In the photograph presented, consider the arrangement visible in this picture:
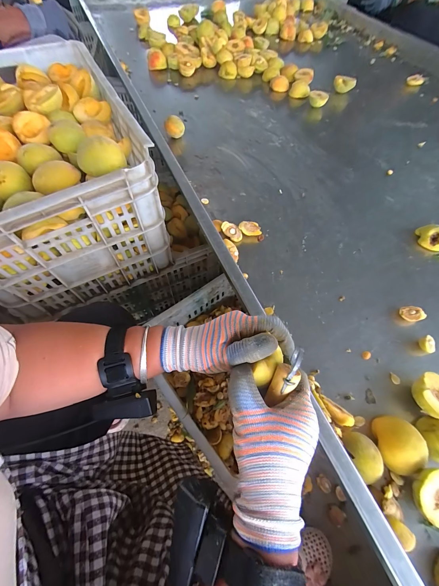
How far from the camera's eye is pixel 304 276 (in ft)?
1.462

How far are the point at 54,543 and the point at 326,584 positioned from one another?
0.618 m

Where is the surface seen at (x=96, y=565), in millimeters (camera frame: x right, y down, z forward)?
(-125, 277, 244)

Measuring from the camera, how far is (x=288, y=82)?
32.48 inches

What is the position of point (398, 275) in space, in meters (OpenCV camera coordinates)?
(0.338, -0.033, 0.455)

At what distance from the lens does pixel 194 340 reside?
11.15 inches

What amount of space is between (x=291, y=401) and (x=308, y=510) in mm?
597

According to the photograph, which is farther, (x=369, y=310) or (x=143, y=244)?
(x=143, y=244)

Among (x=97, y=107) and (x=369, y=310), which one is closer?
(x=369, y=310)

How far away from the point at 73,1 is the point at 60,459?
250.1cm

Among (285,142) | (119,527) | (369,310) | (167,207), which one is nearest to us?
(119,527)

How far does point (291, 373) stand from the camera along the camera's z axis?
230 millimetres

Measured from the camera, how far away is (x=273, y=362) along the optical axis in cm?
25.2

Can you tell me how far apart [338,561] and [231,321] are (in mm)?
698

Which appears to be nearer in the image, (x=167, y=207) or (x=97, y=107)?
(x=97, y=107)

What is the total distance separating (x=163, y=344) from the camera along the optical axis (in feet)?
0.935

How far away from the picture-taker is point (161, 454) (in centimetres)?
46.2

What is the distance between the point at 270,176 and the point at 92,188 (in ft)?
1.371

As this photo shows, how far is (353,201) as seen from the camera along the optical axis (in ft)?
1.834

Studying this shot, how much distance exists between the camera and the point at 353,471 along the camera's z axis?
258 millimetres

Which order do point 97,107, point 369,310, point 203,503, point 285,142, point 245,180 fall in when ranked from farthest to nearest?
point 285,142 > point 245,180 > point 97,107 > point 369,310 > point 203,503

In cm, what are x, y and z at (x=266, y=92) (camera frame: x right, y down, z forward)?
(16.3, -69.0, 82.8)

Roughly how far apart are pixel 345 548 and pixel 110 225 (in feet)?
2.864
